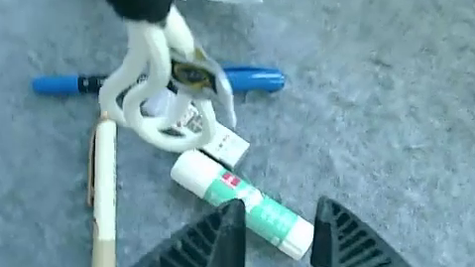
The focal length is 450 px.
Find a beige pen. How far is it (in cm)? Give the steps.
Position in the image: (101, 194)
Opposite edges: (90, 205), (115, 205)
Apparent span = 115 - 90 = 25 px
Actual span ≈ 1.3 cm
Distance from the camera = focal length × actual span / apparent span = 450 × 1.3 / 25 = 23.4 cm
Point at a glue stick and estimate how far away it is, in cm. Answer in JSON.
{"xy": [196, 171], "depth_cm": 23.7}
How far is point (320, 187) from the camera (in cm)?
25.2
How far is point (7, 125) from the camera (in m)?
0.251
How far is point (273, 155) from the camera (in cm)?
25.6
